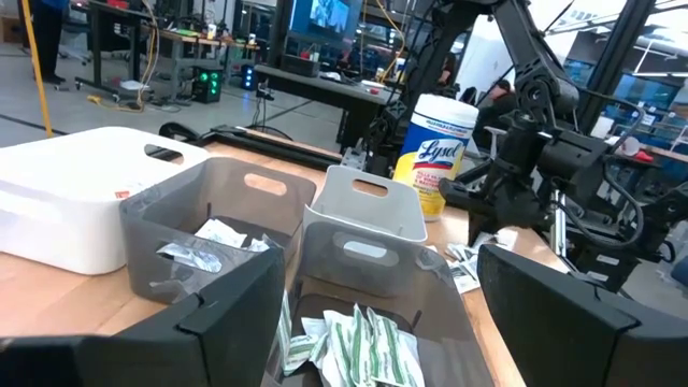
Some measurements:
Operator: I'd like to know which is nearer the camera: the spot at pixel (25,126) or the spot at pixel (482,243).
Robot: spot at pixel (482,243)
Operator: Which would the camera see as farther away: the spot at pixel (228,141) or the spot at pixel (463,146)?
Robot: spot at pixel (228,141)
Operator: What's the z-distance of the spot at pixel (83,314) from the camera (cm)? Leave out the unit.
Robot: 28.1
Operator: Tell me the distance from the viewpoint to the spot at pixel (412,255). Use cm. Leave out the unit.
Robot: 36.0
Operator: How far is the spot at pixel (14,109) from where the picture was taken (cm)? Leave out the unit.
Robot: 272.2
